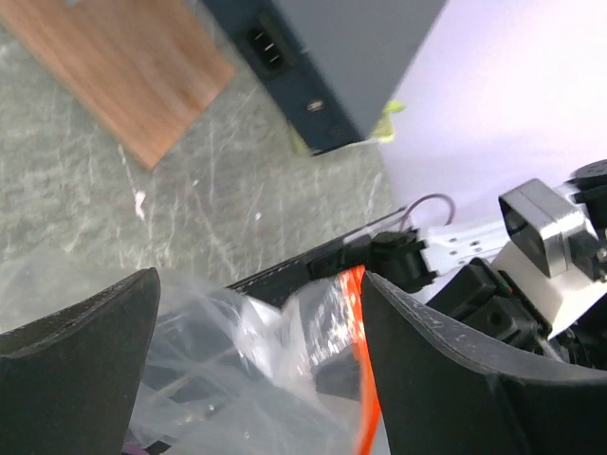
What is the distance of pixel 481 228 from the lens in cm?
57.7

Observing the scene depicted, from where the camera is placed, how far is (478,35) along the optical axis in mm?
769

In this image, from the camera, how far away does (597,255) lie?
213 millimetres

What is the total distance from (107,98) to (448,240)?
46.1cm

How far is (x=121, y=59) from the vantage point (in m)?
0.439

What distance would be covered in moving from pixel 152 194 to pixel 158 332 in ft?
0.494

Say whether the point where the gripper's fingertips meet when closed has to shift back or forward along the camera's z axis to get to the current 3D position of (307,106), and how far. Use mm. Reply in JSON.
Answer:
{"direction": "forward", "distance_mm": 85}

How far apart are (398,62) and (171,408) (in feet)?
1.225

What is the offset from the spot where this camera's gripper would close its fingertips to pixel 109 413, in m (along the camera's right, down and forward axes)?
(-0.034, 0.030, -0.047)

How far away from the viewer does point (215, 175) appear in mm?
525

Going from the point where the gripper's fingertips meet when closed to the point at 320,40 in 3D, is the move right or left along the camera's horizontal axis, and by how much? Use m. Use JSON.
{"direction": "right", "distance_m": 0.025}

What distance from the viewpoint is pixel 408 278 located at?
0.597 m

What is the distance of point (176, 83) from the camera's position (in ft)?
1.611

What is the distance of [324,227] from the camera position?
0.684 metres

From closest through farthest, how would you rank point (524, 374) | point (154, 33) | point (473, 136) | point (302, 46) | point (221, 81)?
point (524, 374)
point (302, 46)
point (154, 33)
point (221, 81)
point (473, 136)

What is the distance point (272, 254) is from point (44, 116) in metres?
0.321

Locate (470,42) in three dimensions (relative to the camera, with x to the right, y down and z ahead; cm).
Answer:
(30.9, -34.4, 77.8)

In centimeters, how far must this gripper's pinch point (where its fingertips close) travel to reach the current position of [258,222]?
42.4

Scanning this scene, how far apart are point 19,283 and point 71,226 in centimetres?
6.9

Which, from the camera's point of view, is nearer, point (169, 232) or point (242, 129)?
point (169, 232)

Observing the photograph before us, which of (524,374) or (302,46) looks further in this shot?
(302,46)

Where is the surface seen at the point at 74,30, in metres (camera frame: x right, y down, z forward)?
(-0.235, -0.202, 0.403)

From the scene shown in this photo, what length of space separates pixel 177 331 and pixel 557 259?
356 mm

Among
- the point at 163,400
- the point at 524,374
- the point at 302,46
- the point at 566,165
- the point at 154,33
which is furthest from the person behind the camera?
the point at 566,165

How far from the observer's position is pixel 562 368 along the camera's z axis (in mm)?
69

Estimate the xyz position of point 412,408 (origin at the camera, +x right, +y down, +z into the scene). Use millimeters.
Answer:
(24, 41, 93)

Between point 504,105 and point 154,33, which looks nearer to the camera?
point 154,33
